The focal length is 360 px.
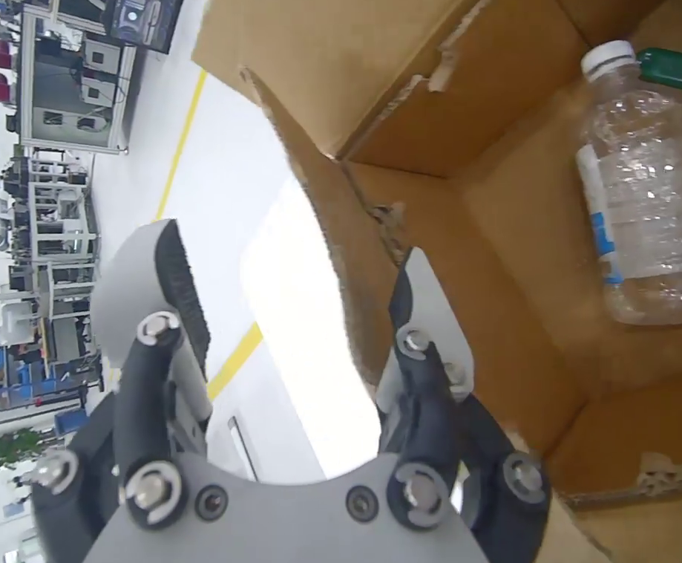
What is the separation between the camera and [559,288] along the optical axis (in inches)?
12.46

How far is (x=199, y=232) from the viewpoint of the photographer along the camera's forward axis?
211.2cm

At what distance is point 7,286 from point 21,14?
161.90 inches

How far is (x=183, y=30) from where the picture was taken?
6.764ft

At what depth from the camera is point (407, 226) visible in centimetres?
27.1

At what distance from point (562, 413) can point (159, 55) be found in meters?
3.111

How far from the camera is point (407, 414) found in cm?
8.5

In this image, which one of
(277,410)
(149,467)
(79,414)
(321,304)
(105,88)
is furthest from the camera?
(79,414)

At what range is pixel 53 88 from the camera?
2507 mm

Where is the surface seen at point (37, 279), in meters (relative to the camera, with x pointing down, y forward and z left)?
(0.005, 4.129, 4.012)

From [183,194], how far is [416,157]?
7.504 feet

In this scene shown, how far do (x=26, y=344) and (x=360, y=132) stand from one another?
245.62 inches

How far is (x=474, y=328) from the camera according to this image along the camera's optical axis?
263mm

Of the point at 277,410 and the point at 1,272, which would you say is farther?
the point at 1,272

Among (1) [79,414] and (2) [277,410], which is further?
(1) [79,414]

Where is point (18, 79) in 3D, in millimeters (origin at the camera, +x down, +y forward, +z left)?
(-1592, 2267, 2540)

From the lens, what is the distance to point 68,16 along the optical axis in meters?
2.034
